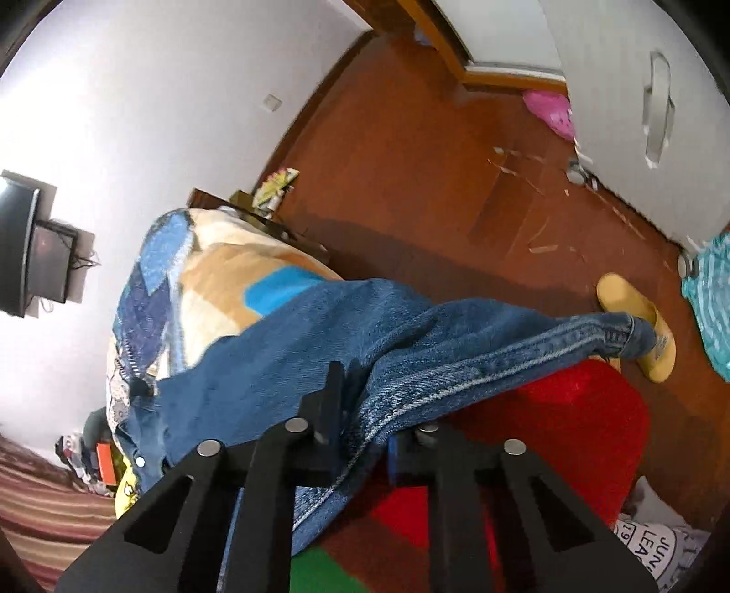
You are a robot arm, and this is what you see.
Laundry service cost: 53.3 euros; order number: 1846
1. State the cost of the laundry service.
The laundry service costs 53.3 euros.
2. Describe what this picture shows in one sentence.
A black gripper holds a piece of blue denim clothing above colourful bedding in a room with a reddish-brown floor and white walls.
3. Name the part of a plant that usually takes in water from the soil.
The roots
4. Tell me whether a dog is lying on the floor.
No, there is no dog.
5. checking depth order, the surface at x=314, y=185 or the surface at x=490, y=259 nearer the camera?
the surface at x=490, y=259
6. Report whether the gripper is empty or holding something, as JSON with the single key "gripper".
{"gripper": "holding something"}
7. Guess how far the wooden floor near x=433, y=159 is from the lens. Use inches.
~31.3 inches
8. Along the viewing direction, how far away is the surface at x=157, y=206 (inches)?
~45.0 inches
